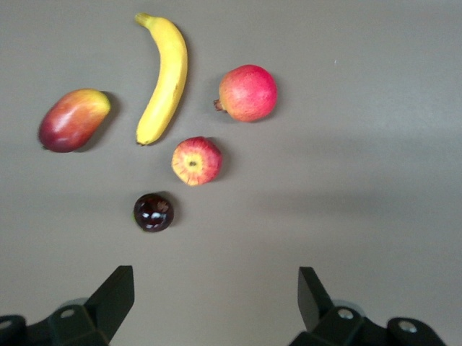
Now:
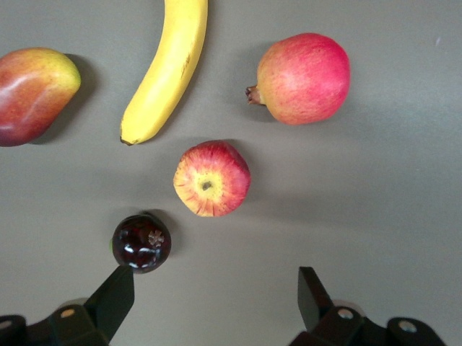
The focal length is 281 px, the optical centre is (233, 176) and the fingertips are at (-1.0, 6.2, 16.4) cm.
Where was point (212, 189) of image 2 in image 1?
[196, 165]
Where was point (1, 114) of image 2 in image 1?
[63, 130]
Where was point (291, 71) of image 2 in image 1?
[235, 87]
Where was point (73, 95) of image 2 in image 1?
[105, 116]
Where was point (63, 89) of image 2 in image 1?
[100, 112]
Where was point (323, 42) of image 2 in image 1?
[253, 69]
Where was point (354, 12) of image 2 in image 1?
[279, 48]
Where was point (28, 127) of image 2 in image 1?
[78, 137]
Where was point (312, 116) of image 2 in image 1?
[253, 113]
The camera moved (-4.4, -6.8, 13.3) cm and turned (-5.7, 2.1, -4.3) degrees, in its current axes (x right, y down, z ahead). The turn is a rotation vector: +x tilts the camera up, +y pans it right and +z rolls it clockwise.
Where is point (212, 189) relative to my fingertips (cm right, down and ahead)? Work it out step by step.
In image 1: (196, 165)
Lens distortion: small
Corrected for the turn = (196, 165) rotated by (5.7, -2.1, 4.3) degrees = (187, 133)
Shift in y = 133 - 189 = -56 px
Pixels from centre = 133 - 176 = -43 px
Depth = (focal length * move down - pixels from centre * move ahead) / shift = (281 * (-6.8) - (-43) * 13.3) / (-56) = (-1910.8 - (-571.9)) / (-56) = -1338.9 / (-56) = 23.9 cm
Right of the camera = (x - centre x) * depth / focal length = (212 - 233) * 23.9 / 281 = -1.8 cm
Down from the camera = (y - centre y) * depth / focal length = (189 - 176) * 23.9 / 281 = 1.1 cm
Offset = (right, down, depth) - fingertips = (-1.8, 1.1, 23.9) - (-1.0, 6.2, 16.4) = (-0.8, -5.1, 7.5) cm
Is that point where the fingertips would close? no
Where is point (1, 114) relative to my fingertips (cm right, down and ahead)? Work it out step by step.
In image 1: (63, 130)
Lens distortion: small
Corrected for the turn = (63, 130) rotated by (5.7, -2.1, 4.3) degrees = (49, 86)
Shift in x = 49 - 1 = 48 px
Pixels from centre = 49 - 233 = -184 px
Depth = (focal length * move right - pixels from centre * move ahead) / shift = (281 * (-4.4) - (-184) * 13.3) / 48 = (-1236.4 - (-2447.2)) / 48 = 1210.8 / 48 = 25.2 cm
Right of the camera: about -21.0 cm
Down from the camera: about -5.6 cm
Offset = (right, down, depth) - fingertips = (-21.0, -5.6, 25.2) - (-1.0, 6.2, 16.4) = (-20.0, -11.8, 8.8) cm
Is that point where the fingertips would close? no
